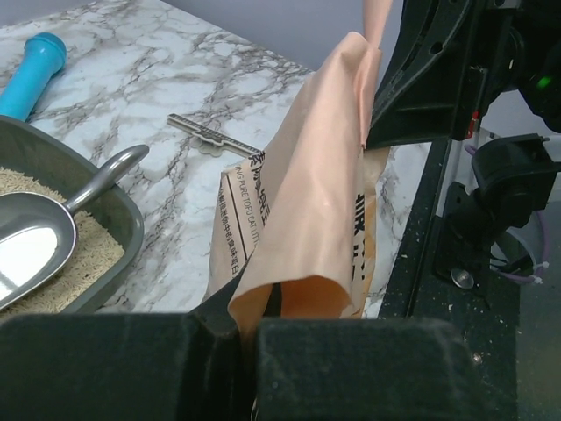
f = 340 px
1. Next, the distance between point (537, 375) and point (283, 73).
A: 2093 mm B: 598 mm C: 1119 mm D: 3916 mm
B: 598 mm
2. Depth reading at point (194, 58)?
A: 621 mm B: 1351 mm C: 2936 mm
A: 621 mm
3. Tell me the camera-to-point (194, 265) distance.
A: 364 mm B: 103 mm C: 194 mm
A: 364 mm
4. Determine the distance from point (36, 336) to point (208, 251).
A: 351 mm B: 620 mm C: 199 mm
A: 351 mm
